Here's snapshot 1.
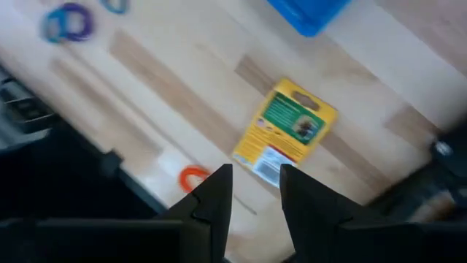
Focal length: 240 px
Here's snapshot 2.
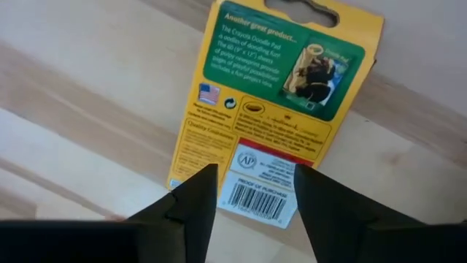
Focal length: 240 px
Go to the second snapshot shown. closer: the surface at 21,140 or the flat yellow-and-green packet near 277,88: The flat yellow-and-green packet near 277,88.
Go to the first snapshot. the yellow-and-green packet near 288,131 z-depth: 26 cm.
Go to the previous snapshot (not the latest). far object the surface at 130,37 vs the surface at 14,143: The surface at 14,143.
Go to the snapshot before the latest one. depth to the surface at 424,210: 24 cm.
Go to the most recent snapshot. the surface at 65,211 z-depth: 16 cm.
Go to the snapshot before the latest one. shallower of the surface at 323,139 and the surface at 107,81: The surface at 323,139.
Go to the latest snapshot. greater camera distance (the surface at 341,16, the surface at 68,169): The surface at 68,169.
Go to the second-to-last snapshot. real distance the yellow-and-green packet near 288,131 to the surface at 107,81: 25 cm.
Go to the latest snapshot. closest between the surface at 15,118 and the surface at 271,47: The surface at 271,47.
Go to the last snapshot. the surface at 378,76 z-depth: 11 cm.
